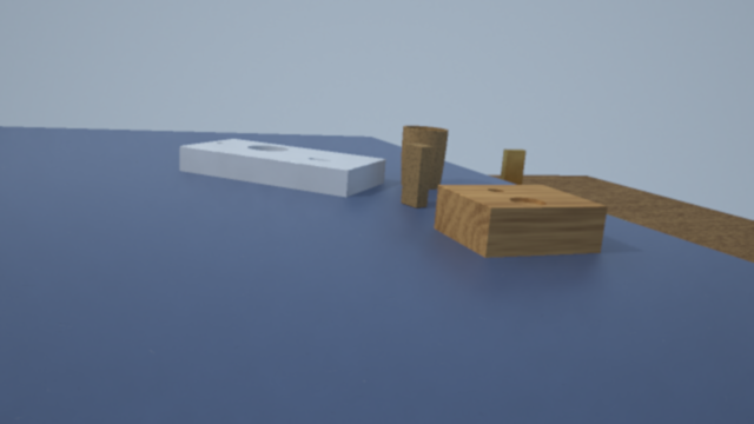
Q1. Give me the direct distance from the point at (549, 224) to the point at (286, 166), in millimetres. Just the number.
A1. 305

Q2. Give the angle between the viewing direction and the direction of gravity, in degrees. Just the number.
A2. 77

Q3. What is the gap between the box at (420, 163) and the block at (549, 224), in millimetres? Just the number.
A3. 76

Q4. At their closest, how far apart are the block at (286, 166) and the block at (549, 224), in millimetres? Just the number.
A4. 136

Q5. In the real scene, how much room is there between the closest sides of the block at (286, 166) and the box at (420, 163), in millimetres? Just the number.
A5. 57

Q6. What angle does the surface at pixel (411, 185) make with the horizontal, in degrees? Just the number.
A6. 90

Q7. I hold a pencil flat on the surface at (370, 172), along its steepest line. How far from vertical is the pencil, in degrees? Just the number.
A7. 0

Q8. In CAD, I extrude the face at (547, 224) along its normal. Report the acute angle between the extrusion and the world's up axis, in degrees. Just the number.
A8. 90

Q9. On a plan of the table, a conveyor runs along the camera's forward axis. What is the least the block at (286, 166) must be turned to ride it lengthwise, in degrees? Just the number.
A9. 69

